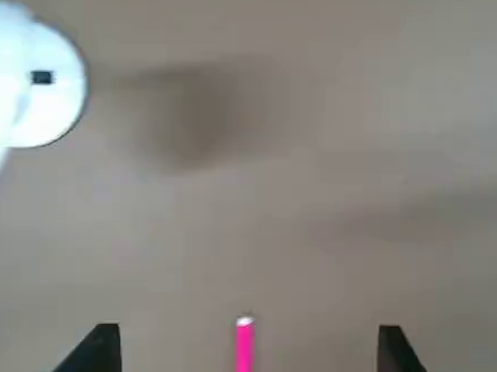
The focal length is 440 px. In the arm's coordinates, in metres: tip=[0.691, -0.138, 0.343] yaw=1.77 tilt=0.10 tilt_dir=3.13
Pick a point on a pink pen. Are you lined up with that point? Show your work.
Pink pen: pixel (243, 370)
Going straight down, the gripper lands at: (266, 227)
Error right in the image ≈ -0.028 m
Error up in the image ≈ -0.164 m
Image right, in the arm's axes = (cos(yaw), sin(yaw)) = (cos(1.77), sin(1.77)) = (-0.198, 0.980)
Image up, in the arm's axes = (-sin(yaw), cos(yaw)) = (-0.980, -0.198)
Move = error right · image right + error up · image up = -0.028 · (-0.198, 0.980) + (-0.164) · (-0.980, -0.198) = (0.166, 0.005) m
New position = tip + move = (0.691, -0.138) + (0.166, 0.005) = (0.857, -0.133) m
Distance to move = √(0.166² + 0.005²) = 0.166 m
Lined up (within 0.02 m)? 0.166 ≥ 0.02, so no
